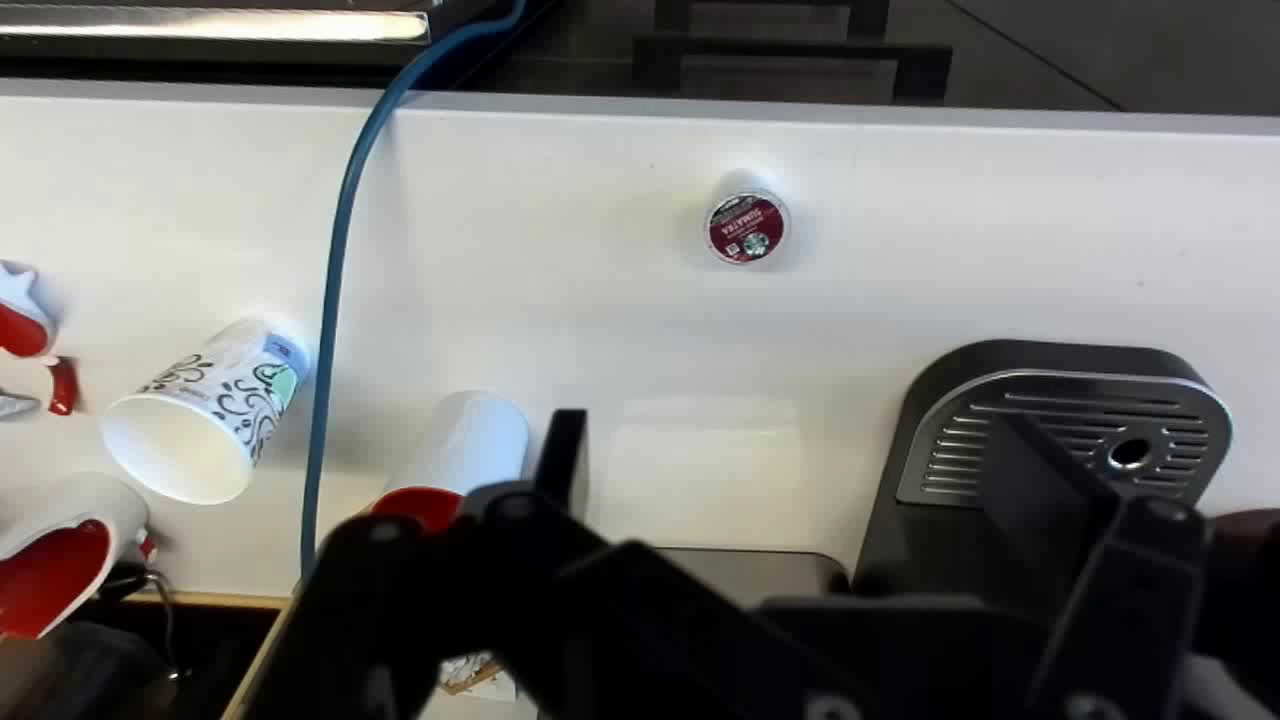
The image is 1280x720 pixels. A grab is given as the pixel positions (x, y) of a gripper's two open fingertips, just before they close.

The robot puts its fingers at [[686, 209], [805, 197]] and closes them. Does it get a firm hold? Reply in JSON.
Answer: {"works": true}

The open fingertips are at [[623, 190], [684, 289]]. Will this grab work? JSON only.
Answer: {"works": false, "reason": "misses"}

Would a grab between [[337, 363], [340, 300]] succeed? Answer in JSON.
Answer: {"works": false, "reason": "too_narrow"}

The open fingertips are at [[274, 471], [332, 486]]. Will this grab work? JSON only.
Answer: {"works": false, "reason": "off_balance"}

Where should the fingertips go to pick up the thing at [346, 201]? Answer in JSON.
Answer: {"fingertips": [[317, 310], [362, 321]]}

